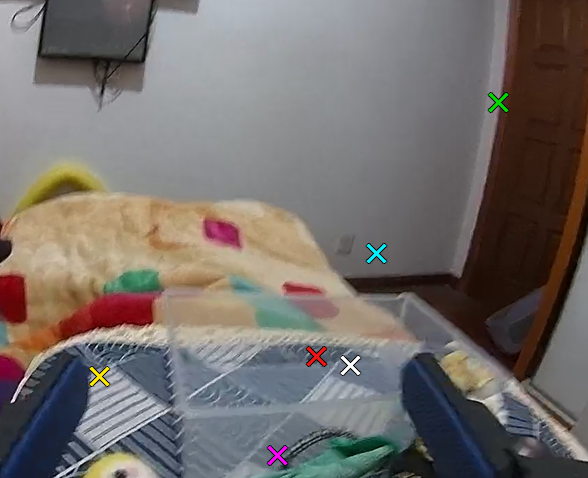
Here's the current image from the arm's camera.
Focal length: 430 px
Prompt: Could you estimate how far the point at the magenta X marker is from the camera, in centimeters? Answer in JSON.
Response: {"value_cm": 24.4}

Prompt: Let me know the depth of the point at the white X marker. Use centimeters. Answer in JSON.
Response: {"value_cm": 42.1}

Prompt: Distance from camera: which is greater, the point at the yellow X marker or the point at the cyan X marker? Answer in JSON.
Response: {"value": "point at the cyan X marker"}

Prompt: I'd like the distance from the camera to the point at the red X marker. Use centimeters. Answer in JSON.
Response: {"value_cm": 42.4}

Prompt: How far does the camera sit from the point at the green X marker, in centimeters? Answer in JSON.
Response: {"value_cm": 214.5}

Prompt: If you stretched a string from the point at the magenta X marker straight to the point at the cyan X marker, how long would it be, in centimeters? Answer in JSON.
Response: {"value_cm": 200.1}

